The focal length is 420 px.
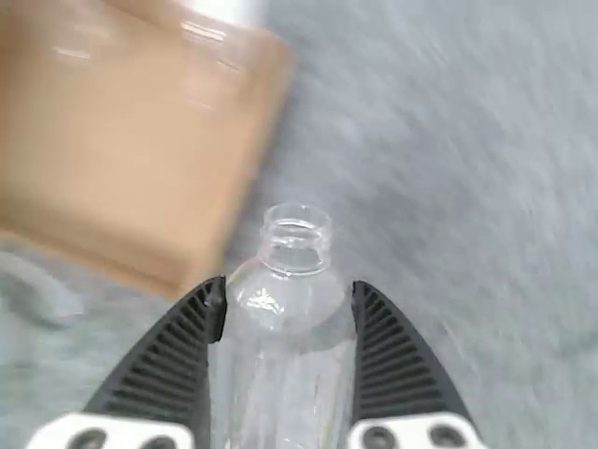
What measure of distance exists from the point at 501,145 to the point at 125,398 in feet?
1.050

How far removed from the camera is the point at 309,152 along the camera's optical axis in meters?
0.294

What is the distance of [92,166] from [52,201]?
32 mm

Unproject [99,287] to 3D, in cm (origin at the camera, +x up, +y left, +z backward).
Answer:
(-3.8, 12.7, -25.8)

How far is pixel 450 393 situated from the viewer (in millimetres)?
88

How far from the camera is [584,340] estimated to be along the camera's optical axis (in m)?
0.332

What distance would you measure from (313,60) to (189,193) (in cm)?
12.8

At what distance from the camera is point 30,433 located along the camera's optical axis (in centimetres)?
24.4

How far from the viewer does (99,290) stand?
257mm

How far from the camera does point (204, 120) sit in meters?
0.286

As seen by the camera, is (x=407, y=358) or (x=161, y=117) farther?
(x=161, y=117)

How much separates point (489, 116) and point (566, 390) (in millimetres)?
219

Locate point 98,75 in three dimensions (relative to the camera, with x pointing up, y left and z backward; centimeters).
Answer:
(9.7, 13.6, -27.4)

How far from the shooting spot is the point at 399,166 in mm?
308

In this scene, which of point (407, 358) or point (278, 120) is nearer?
point (407, 358)

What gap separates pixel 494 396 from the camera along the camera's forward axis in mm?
311

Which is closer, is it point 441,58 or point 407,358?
point 407,358

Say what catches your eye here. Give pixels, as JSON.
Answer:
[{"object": "clear open bottle", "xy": [294, 243]}]
